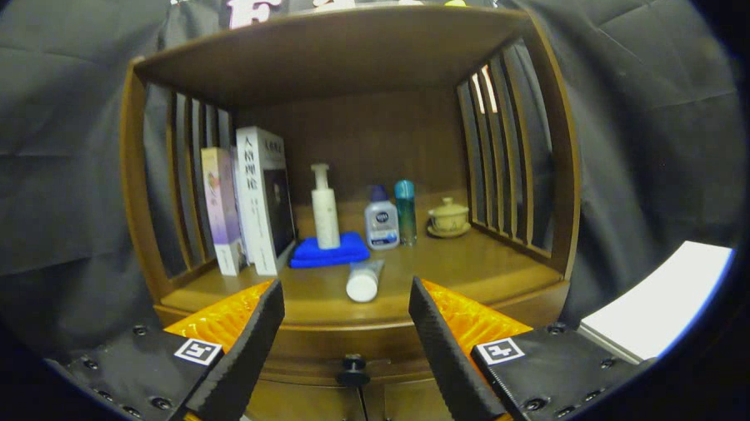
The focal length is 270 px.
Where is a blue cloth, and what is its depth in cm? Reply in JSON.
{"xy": [351, 253], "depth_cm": 44.2}
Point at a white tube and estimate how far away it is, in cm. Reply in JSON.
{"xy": [362, 284], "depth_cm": 28.8}
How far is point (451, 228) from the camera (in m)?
0.491
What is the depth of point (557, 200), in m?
0.262
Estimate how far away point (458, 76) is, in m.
0.484
